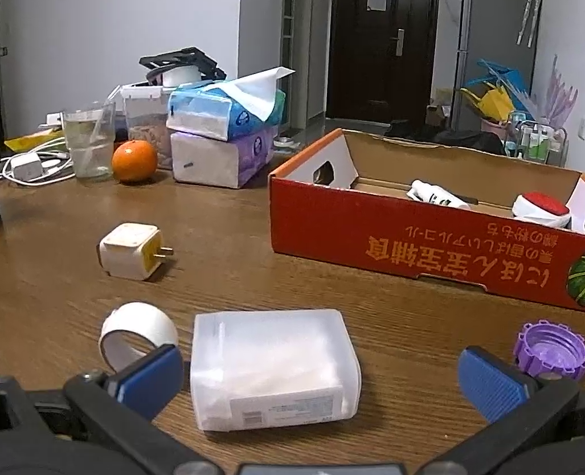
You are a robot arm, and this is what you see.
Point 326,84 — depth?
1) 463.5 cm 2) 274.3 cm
1

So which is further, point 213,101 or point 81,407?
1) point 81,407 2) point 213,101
2

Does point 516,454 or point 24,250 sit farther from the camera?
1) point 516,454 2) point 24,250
2

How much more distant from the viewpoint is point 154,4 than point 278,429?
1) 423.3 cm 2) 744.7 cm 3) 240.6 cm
3

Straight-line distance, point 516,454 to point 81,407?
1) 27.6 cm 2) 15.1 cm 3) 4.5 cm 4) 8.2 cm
4

